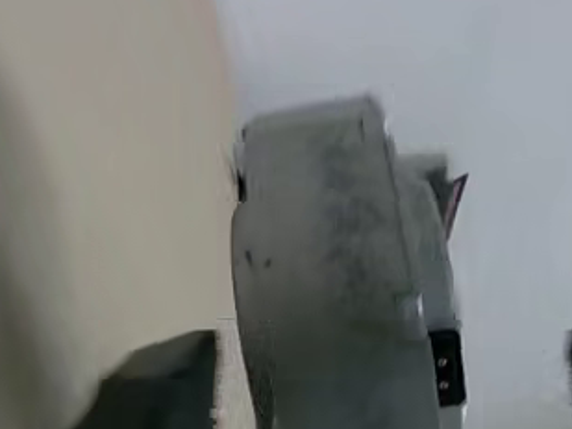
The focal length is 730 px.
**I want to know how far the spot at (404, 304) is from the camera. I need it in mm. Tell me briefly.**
That's 95 mm.

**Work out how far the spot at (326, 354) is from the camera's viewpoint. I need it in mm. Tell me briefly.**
It's roughly 97 mm from the lens.

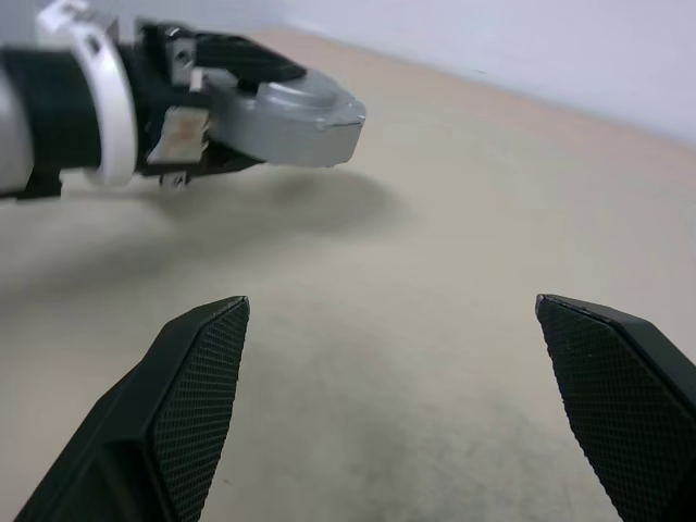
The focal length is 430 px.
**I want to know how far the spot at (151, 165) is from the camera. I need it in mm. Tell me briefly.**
That's 179 mm.

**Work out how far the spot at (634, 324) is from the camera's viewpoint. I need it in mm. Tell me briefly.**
It's roughly 75 mm from the lens.

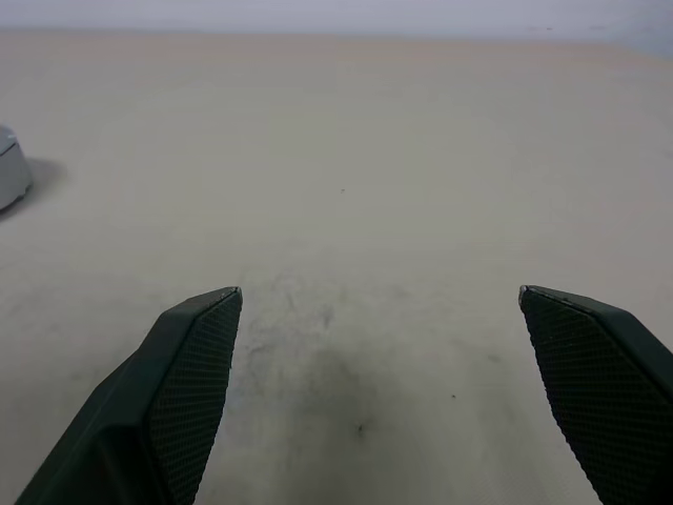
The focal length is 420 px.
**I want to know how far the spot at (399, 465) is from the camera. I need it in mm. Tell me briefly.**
That's 116 mm.

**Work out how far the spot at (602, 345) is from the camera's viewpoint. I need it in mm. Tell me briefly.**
It's roughly 73 mm from the lens.

